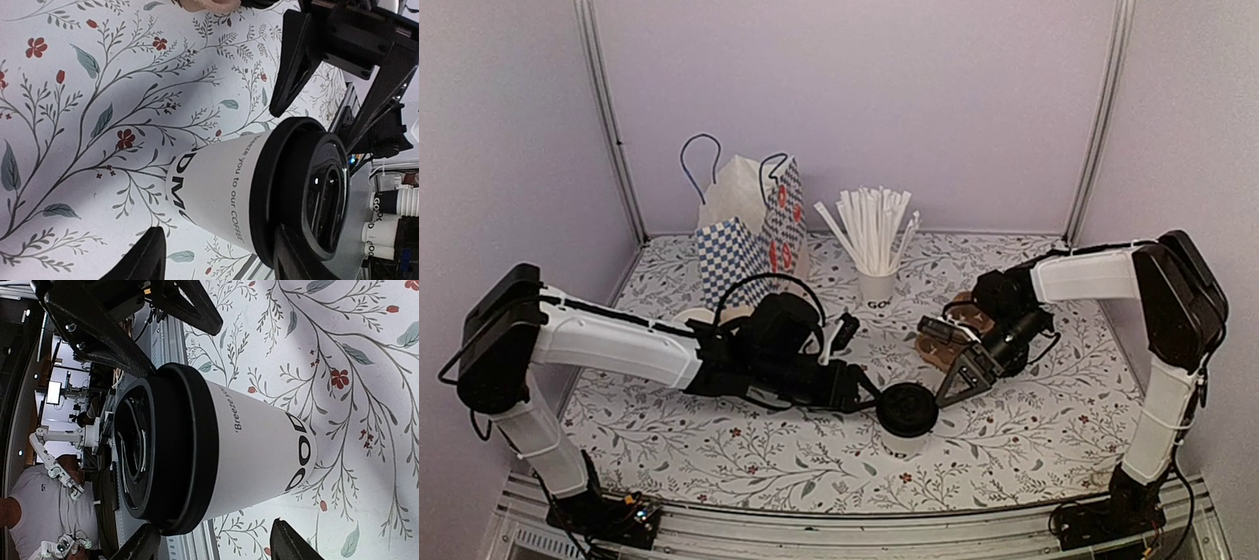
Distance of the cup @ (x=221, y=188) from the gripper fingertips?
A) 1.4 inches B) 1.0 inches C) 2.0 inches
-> B
